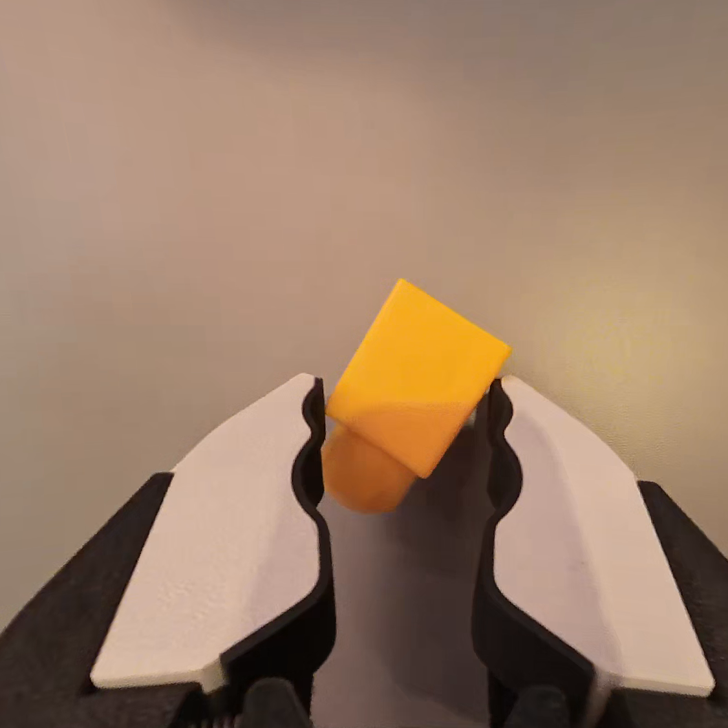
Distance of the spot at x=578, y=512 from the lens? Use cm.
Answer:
8.1 cm
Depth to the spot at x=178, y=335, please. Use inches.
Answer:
7.9 in
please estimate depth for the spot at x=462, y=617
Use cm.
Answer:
16.0 cm
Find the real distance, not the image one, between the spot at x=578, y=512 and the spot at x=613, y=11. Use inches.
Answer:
6.4 in
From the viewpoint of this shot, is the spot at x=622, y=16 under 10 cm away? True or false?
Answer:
false
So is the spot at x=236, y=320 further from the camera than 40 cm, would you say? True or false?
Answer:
false
